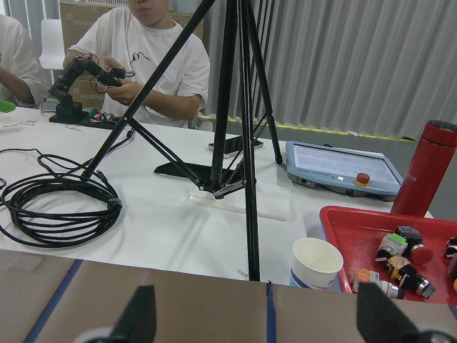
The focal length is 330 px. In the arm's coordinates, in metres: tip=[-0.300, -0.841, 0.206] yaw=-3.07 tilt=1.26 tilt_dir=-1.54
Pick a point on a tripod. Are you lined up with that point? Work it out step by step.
Tripod: pixel (243, 19)
Where the gripper would land, going straight down: below the picture
Error right in the picture: about -0.003 m
Error up in the picture: about 0.416 m
Picture right, in the arm's axes = (cos(yaw), sin(yaw)) = (cos(-3.07), sin(-3.07)) = (-0.997, -0.072)
Picture up, in the arm's axes = (-sin(yaw), cos(yaw)) = (0.072, -0.997)
Move = error right * picture right + error up * picture up = -0.003 * (-0.997, -0.072) + 0.416 * (0.072, -0.997) = (0.033, -0.415) m
Target = tip + move = (-0.300, -0.841) + (0.033, -0.415) = (-0.267, -1.256) m
Length of the move = sqrt(0.033^2 + (-0.415)^2) = 0.416 m
Lined up (within 0.02 m)? 0.416 >= 0.02, so no
